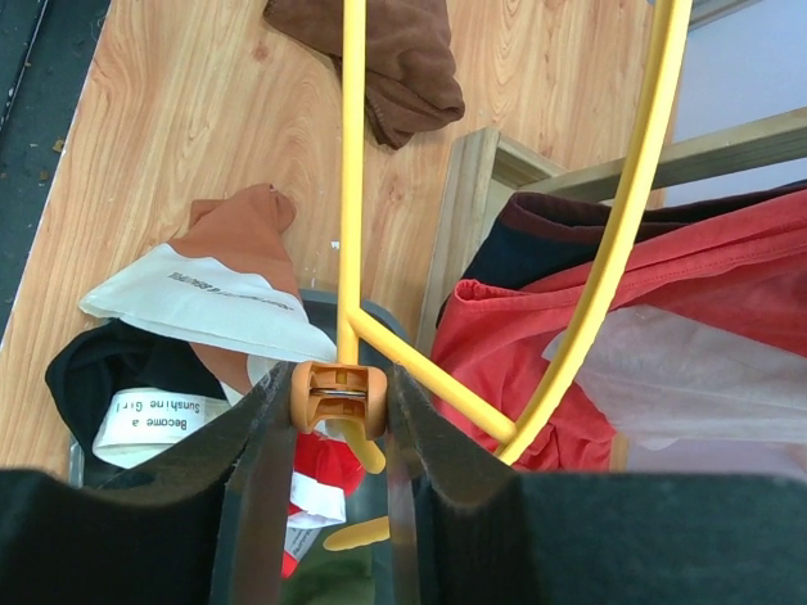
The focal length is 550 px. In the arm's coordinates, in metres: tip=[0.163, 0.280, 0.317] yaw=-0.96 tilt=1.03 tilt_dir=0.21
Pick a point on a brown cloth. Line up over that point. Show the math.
Brown cloth: at (411, 86)
Spot straight below the gripper: (341, 377)
Offset right in the picture ≈ 0.222 m
Offset up in the picture ≈ 0.232 m
Picture right, in the arm's axes = (cos(yaw), sin(yaw)) = (cos(-0.96), sin(-0.96)) = (0.574, -0.819)
Picture up, in the arm's axes = (-sin(yaw), cos(yaw)) = (0.819, 0.574)
Move = offset right · picture right + offset up · picture up = 0.222 · (0.574, -0.819) + 0.232 · (0.819, 0.574) = (0.317, -0.049) m
Target = tip + move = (0.163, 0.280) + (0.317, -0.049) = (0.480, 0.231) m
Distance to move = √(0.317² + (-0.049)²) = 0.321 m
Lined up before the move (within 0.02 m)? 0.321 ≥ 0.02, so no
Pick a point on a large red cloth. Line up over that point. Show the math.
Large red cloth: at (767, 270)
Spot straight below the gripper: (341, 377)
Offset right in the picture ≈ 0.247 m
Offset up in the picture ≈ 0.043 m
Picture right, in the arm's axes = (cos(yaw), sin(yaw)) = (cos(-0.96), sin(-0.96)) = (0.574, -0.819)
Picture up, in the arm's axes = (-sin(yaw), cos(yaw)) = (0.819, 0.574)
Move = offset right · picture right + offset up · picture up = 0.247 · (0.574, -0.819) + 0.043 · (0.819, 0.574) = (0.177, -0.178) m
Target = tip + move = (0.163, 0.280) + (0.177, -0.178) = (0.340, 0.102) m
Distance to move = √(0.177² + (-0.178)²) = 0.251 m
Lined up before the move (within 0.02 m)? 0.251 ≥ 0.02, so no
